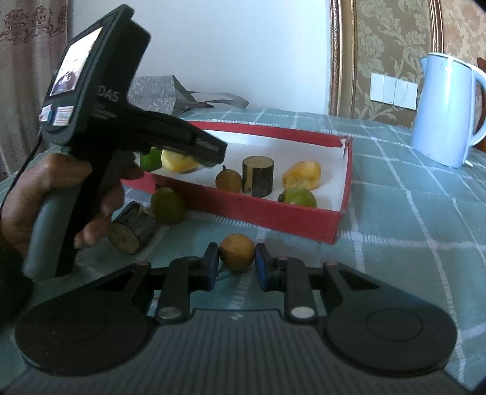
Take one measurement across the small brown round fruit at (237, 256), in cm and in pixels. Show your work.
Actual size ~ 2.4 cm
Edges: (237, 233), (237, 272)
Apparent size = 272 - 233 = 39 px
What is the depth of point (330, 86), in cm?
59.6
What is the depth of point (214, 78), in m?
0.769
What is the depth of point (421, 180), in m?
0.269
